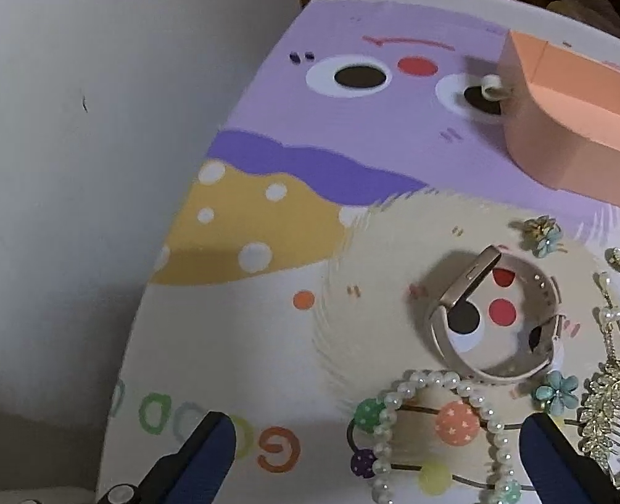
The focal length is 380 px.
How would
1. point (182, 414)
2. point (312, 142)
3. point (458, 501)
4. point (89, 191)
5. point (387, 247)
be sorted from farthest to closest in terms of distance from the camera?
point (89, 191) > point (312, 142) > point (387, 247) > point (182, 414) > point (458, 501)

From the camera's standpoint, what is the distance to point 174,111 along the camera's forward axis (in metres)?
0.825

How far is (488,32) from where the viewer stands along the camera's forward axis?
1.071 ft

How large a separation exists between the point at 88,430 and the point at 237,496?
724mm

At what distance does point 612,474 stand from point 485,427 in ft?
0.248

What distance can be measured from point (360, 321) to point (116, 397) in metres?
0.132

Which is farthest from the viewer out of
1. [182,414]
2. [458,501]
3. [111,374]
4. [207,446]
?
[111,374]

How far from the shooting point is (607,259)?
0.178m

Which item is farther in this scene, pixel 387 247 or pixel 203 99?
pixel 203 99

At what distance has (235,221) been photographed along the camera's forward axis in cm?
21.5

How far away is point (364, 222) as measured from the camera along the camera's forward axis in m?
0.205

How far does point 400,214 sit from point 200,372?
0.437ft

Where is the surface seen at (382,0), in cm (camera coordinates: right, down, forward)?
(7.0, -30.4, 37.5)

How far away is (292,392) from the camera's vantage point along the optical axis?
6.36 inches

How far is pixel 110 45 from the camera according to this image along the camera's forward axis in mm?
559

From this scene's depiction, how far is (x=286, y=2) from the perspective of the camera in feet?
4.017

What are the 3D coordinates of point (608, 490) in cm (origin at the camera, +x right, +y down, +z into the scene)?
(6.5, 5.1, 5.1)

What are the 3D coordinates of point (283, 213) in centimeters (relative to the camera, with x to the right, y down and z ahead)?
(-1.5, -2.2, 21.4)

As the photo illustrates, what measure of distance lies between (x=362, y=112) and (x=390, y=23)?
16.7 centimetres

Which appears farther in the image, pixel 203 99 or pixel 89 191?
pixel 203 99

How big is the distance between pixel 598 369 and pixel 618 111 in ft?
0.835

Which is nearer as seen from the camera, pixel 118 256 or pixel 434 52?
pixel 434 52

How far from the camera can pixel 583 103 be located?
254 millimetres
